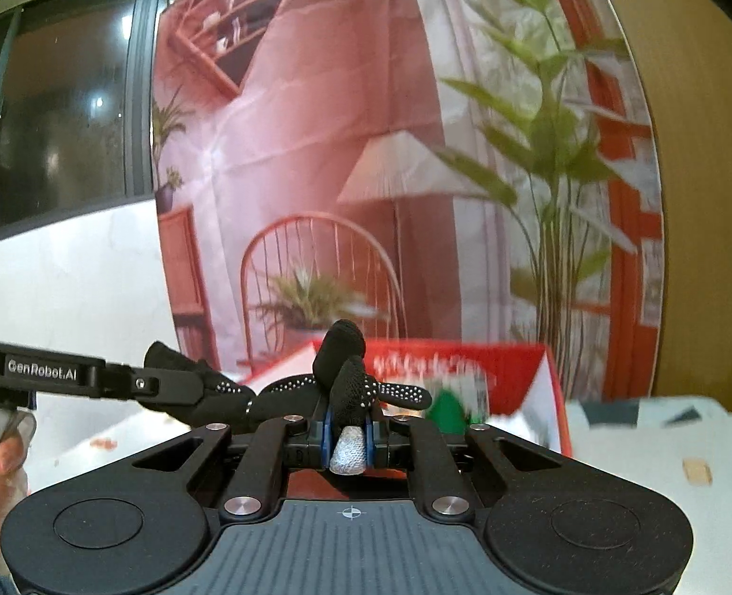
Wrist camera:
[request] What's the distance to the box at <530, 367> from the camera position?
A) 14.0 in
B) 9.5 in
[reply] A
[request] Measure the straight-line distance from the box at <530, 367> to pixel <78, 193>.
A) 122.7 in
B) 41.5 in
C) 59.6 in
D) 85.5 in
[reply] C
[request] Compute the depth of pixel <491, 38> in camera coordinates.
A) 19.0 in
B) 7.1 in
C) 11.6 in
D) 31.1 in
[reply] A
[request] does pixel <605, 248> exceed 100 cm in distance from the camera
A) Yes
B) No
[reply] B
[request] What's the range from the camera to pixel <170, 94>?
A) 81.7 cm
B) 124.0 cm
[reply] A
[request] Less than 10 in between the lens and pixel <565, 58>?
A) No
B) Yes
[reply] A
